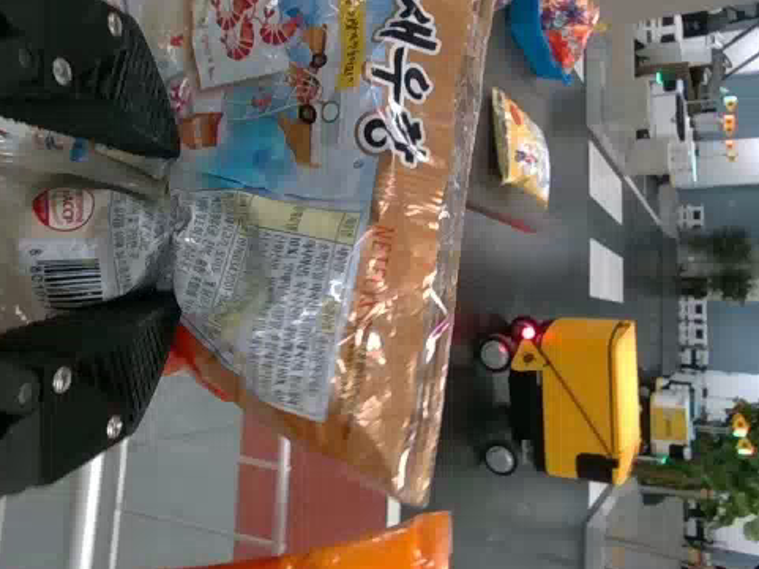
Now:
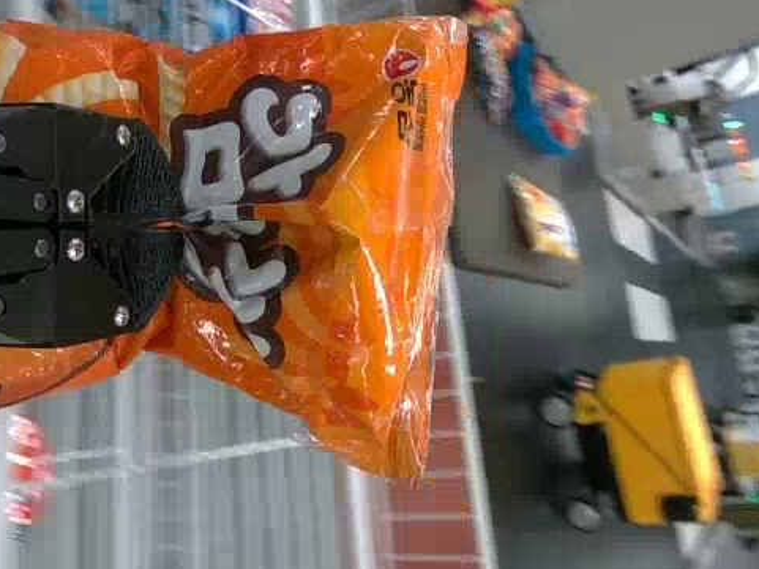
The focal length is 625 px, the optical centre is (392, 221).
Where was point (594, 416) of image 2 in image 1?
[530, 365]
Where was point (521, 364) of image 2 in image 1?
[468, 302]
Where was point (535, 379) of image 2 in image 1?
[480, 319]
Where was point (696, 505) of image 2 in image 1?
[613, 467]
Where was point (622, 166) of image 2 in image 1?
[612, 120]
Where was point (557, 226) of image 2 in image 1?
[531, 155]
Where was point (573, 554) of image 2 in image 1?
[483, 493]
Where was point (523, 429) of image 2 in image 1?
[460, 369]
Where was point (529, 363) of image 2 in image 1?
[476, 302]
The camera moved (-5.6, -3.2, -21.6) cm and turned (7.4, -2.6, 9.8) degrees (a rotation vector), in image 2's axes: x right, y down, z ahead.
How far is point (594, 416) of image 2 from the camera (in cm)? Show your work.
In image 1: (530, 365)
Lens distortion: small
Without the rotation = (530, 365) rotated by (-7.4, 2.6, -9.8) degrees = (597, 425)
Shift in y = 425 - 416 = 9 px, too small to triangulate
Estimated depth: about 306.3 cm
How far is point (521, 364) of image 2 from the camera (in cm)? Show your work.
In image 1: (468, 302)
Lens distortion: small
Without the rotation = (468, 302) rotated by (-7.4, 2.6, -9.8) degrees = (519, 369)
Shift in y = 369 - 364 = 5 px, too small to triangulate
Estimated depth: about 325.8 cm
